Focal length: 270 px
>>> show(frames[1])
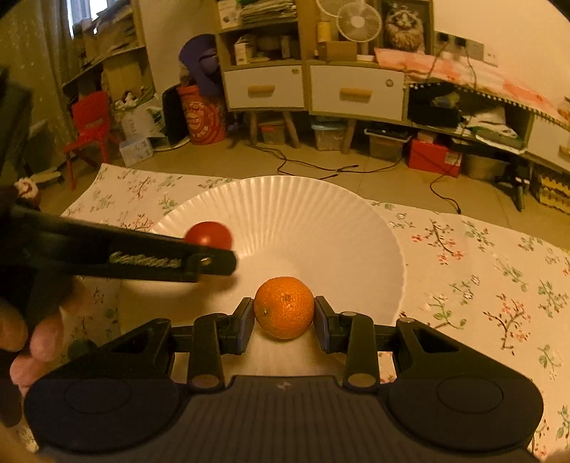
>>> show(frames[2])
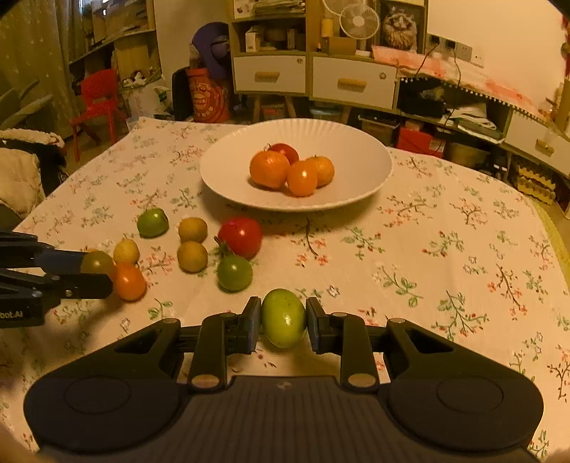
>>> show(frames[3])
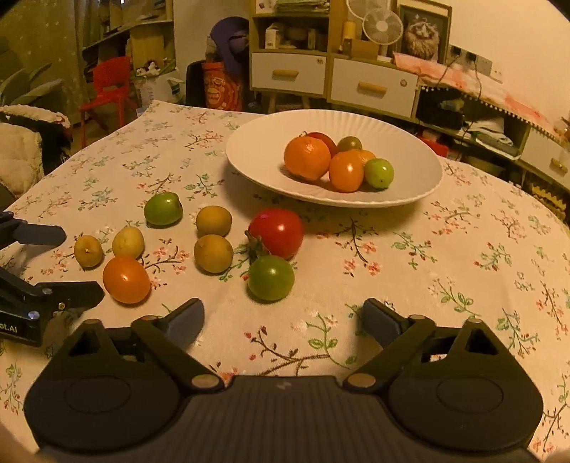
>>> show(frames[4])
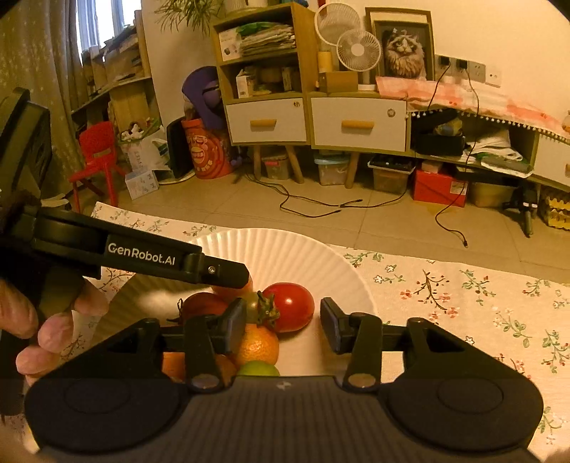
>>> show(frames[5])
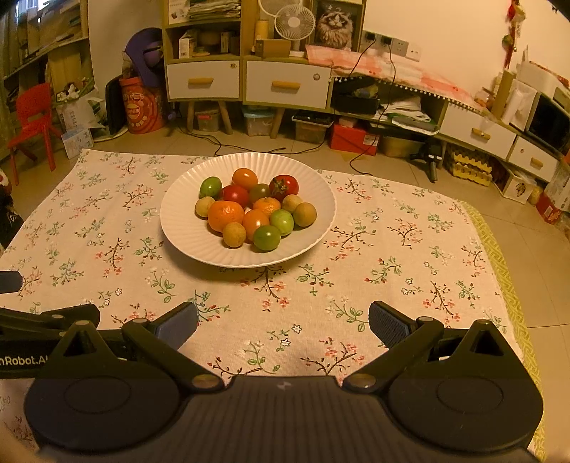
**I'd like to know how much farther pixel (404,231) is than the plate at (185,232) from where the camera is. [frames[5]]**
6.0 cm

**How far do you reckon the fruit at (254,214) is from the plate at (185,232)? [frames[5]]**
8.1 cm

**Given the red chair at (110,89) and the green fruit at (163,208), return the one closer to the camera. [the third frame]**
the green fruit

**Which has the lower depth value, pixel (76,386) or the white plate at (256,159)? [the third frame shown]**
pixel (76,386)

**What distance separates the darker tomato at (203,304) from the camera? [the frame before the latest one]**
17.8 cm

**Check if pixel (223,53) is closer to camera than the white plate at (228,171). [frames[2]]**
no

